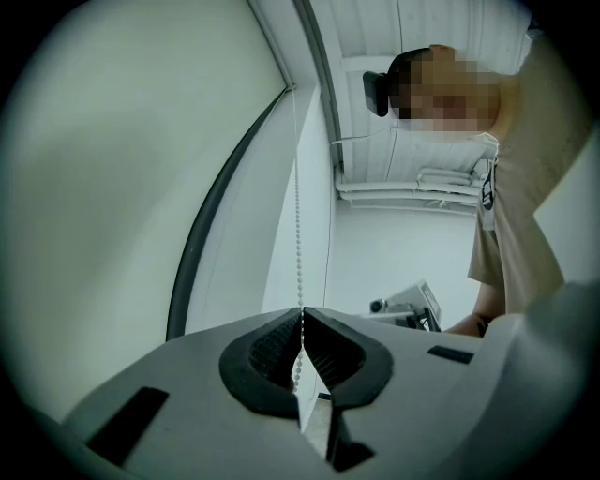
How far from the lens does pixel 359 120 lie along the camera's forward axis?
1.097 metres

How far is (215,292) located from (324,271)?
75.8 cm

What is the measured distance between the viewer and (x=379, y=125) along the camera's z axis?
108.4cm

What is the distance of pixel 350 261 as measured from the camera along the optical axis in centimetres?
164.0

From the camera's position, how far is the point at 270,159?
42.8 centimetres

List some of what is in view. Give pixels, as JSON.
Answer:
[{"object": "bead chain", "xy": [297, 225]}]

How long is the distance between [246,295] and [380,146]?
1.858 m

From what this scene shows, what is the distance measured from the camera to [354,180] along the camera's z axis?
187.3cm

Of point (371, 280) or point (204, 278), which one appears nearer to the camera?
point (204, 278)

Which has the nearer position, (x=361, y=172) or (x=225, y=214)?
(x=225, y=214)

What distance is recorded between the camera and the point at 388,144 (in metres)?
1.255

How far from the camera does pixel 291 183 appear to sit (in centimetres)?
37.0

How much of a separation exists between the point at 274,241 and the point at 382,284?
1605 millimetres

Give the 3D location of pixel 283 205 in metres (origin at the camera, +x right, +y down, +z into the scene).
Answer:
(-0.041, -0.083, 0.335)

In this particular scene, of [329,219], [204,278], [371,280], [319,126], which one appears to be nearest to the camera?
[204,278]

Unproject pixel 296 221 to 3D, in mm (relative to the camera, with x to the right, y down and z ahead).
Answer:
(-11, -54, 415)

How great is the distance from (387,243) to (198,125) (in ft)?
6.387

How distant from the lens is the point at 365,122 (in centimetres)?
110.0
